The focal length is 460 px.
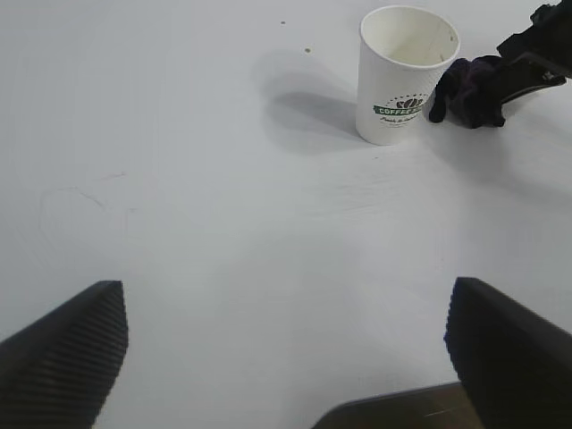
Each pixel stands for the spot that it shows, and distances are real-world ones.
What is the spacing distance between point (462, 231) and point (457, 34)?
173 millimetres

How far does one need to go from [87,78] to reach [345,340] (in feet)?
1.274

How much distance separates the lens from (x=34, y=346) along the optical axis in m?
0.085

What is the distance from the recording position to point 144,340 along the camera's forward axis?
1.161 ft

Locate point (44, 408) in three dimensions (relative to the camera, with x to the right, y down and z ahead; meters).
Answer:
(-0.045, 0.038, 0.085)

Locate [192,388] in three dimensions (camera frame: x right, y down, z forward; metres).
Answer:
(-0.072, 0.135, 0.337)

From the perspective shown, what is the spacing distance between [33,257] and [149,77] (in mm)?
232

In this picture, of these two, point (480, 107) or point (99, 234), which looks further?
point (480, 107)

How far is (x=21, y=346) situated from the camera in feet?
0.280

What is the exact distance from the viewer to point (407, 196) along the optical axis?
447mm

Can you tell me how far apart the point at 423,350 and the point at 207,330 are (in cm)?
16.9

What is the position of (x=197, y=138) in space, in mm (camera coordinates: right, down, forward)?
(-96, -65, 468)

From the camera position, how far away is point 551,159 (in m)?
0.488

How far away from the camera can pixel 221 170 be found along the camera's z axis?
44.8 centimetres

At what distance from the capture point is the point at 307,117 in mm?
496

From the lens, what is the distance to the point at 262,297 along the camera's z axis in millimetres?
379

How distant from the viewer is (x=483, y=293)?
0.357 ft

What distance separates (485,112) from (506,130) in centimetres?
3.9

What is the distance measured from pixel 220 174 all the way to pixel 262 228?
0.072 metres

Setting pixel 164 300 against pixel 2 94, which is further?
pixel 2 94
